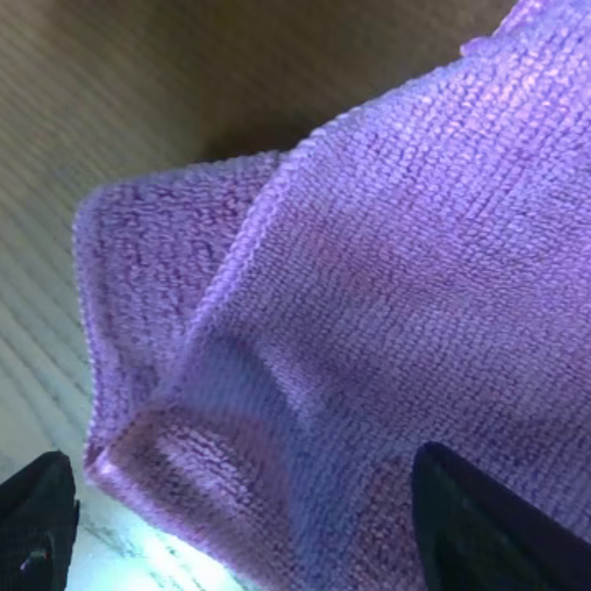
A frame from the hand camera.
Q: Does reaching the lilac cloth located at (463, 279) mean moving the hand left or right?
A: right
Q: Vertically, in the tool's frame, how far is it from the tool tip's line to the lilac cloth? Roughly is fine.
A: up: 27 mm
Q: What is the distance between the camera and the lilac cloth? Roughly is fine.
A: 112 mm
